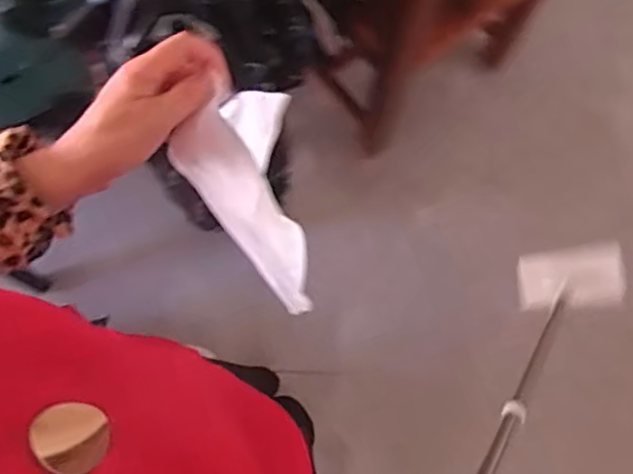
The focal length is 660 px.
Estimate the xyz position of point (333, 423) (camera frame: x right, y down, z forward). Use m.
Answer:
(0.036, 0.407, 1.424)

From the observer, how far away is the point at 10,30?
0.93 m

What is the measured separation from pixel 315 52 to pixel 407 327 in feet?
2.12

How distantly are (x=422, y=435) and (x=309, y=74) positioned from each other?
83.9 cm

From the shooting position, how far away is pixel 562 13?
5.547 ft

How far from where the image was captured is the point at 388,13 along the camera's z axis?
1.15m

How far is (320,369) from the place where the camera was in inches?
57.08

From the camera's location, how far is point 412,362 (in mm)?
1409

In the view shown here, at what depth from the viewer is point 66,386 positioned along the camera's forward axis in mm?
263

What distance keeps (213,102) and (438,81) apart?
3.922ft

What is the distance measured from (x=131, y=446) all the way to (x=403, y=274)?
1221 millimetres

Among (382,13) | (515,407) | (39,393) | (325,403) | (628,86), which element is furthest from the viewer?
(628,86)

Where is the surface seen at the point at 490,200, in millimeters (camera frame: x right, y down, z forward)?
(377, -79, 1423)

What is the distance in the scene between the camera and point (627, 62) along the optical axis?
167.1 centimetres

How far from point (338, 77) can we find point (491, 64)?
1.274 feet

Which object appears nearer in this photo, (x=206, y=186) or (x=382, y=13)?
(x=206, y=186)

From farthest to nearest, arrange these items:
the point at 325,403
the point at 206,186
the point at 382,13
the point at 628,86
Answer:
the point at 628,86, the point at 325,403, the point at 382,13, the point at 206,186

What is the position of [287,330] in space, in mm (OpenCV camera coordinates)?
(-66, 212, 1485)

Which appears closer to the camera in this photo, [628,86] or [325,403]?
[325,403]

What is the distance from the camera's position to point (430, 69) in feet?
5.08

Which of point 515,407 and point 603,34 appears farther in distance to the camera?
point 603,34

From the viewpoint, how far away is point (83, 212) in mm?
1301

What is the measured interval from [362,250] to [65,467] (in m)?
1.26
